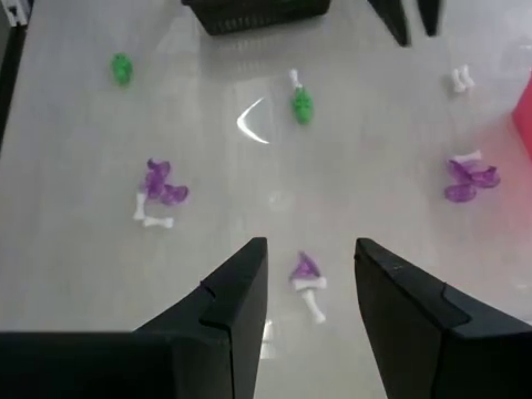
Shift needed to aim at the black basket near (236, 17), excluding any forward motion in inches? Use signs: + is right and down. (-2.4, -3.8)
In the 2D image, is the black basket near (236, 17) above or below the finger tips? Above
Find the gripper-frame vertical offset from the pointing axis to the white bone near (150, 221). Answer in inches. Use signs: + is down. 2.7
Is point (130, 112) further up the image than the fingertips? Yes
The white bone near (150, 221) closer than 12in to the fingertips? Yes
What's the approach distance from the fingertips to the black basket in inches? 12.0
